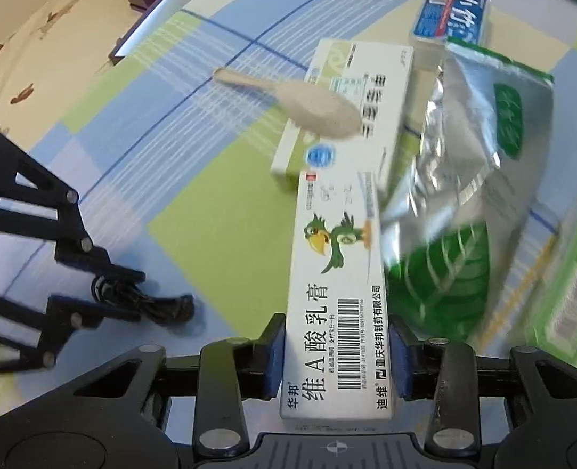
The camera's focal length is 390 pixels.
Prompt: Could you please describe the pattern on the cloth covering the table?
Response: The cloth has a checked pattern in blue, green and white.

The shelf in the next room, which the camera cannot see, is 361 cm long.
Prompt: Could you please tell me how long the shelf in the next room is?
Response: The shelf in the next room is 361 cm long.

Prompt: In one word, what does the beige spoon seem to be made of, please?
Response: Wood

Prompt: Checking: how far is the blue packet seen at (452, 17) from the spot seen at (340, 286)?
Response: ~240 millimeters

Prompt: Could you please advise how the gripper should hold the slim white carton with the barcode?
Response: Gently, without crushing it

